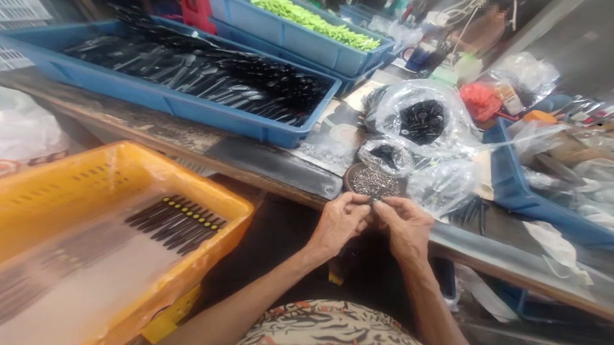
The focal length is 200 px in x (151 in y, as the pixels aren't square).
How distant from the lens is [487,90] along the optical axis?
0.709m

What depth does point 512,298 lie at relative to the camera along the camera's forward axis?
21.56 inches

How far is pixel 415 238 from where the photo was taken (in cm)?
23.7

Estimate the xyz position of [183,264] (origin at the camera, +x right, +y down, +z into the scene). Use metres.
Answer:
(-0.188, 0.191, 0.354)

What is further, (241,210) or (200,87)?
(241,210)

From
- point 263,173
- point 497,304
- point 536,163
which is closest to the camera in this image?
point 263,173

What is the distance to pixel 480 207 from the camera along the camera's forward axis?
0.368 meters

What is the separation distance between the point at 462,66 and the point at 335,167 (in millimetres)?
1099

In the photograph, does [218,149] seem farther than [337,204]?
Yes

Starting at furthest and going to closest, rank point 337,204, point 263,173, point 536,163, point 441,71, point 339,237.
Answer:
point 441,71, point 536,163, point 263,173, point 337,204, point 339,237

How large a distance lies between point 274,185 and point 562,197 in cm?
57.3

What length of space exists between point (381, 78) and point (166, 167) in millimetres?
779

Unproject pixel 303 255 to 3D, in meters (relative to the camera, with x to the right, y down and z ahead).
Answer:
(-0.002, 0.124, 0.233)

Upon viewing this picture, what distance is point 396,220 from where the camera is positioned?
25.2 centimetres

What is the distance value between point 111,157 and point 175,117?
22.8 cm

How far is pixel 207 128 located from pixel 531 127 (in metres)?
0.658

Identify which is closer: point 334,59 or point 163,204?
point 334,59

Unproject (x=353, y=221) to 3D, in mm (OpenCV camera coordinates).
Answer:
(60, 81, 249)

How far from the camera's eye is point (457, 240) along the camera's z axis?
11.99 inches

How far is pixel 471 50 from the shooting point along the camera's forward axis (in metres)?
1.435

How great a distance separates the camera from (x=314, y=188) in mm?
320

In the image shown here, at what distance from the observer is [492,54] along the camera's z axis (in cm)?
375.9

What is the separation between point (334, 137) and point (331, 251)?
29.5 cm
